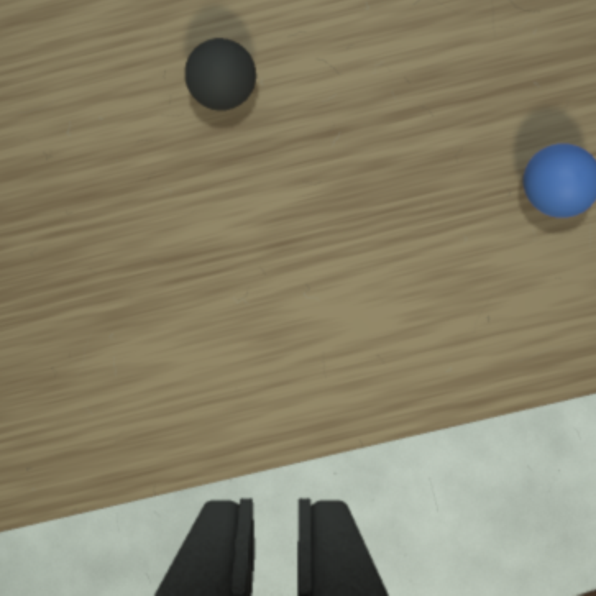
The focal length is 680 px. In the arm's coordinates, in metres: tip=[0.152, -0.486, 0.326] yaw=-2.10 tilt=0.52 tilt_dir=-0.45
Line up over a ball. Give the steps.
Ball: pixel (220, 74)
Going straight down, the gripper lands at: (318, 329)
Gap right in the image ≈ -0.050 m
Gap up in the image ≈ 0.137 m
Image right, in the arm's axes = (cos(yaw), sin(yaw)) = (cos(-2.10), sin(-2.10)) = (-0.505, -0.863)
Image up, in the arm's axes = (-sin(yaw), cos(yaw)) = (0.863, -0.505)
Move = gap right × image right + gap up × image up = -0.050 × (-0.505, -0.863) + 0.137 × (0.863, -0.505) = (0.143, -0.026) m
Target = tip + move = (0.152, -0.486) + (0.143, -0.026) = (0.295, -0.512) m
Length of the move = √(0.143² + (-0.026)²) = 0.145 m
Lined up before the move (within 0.02 m)? 0.145 ≥ 0.02, so no
